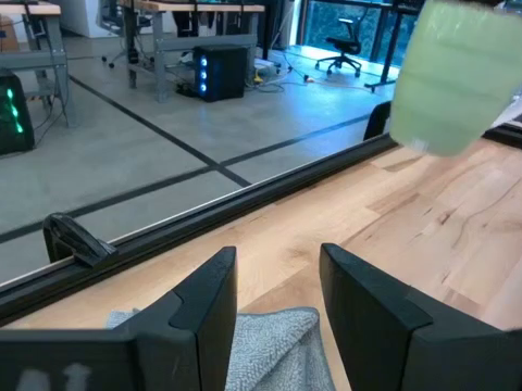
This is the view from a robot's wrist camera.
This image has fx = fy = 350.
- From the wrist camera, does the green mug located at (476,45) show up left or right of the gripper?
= right
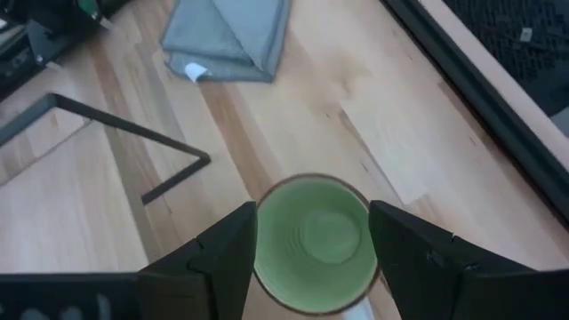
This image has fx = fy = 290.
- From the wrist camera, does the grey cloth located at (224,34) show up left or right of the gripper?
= left
